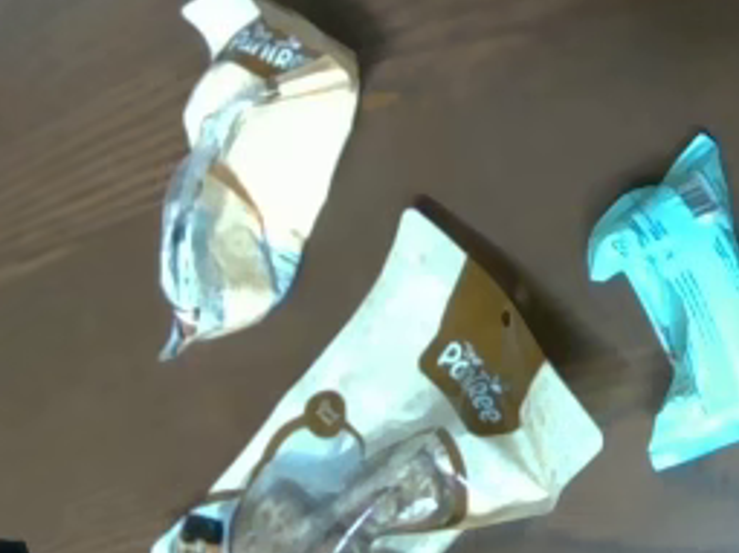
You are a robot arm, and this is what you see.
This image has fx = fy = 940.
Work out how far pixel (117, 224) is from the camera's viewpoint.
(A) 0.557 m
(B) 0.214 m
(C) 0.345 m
A

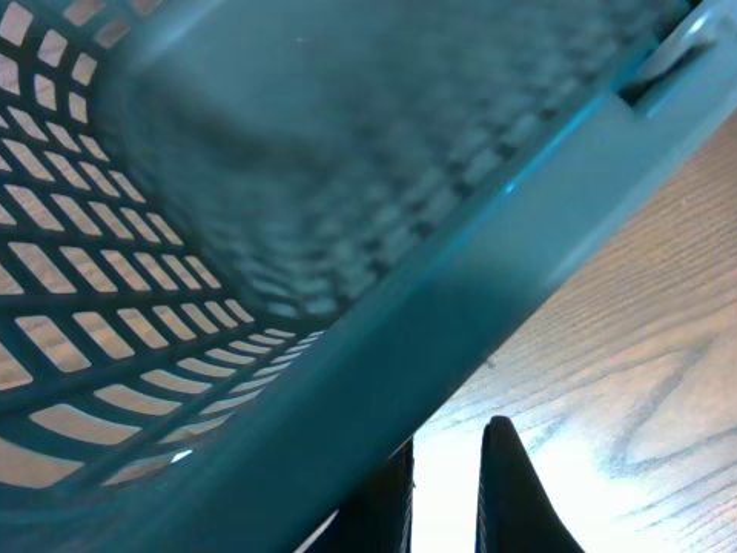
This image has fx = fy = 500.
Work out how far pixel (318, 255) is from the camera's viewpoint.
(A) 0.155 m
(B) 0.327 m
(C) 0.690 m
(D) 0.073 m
B

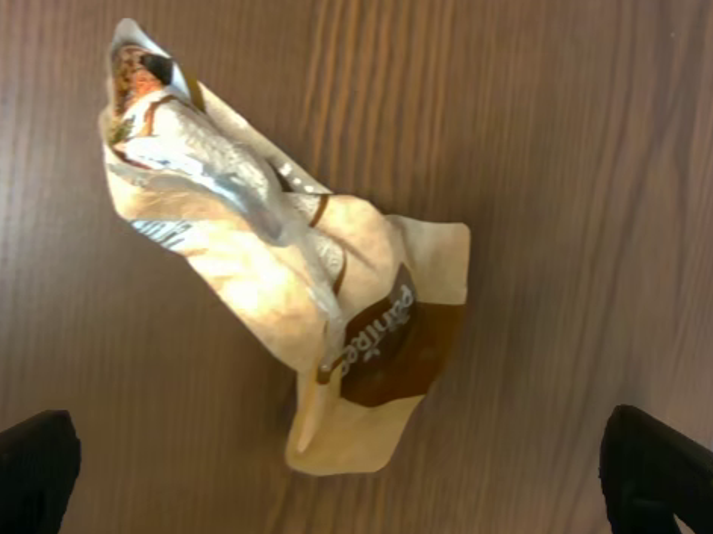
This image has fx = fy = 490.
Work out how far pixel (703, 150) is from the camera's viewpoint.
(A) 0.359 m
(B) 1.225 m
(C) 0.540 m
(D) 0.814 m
A

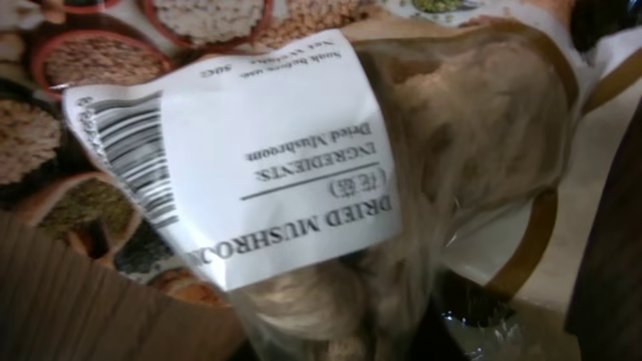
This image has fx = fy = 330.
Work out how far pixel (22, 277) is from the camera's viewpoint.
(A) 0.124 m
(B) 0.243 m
A

